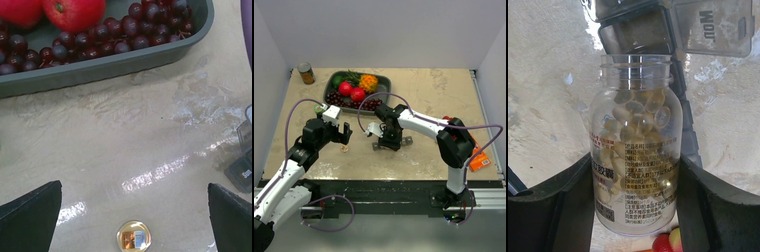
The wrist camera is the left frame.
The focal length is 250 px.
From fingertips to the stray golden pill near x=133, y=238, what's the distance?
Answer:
14.8 cm
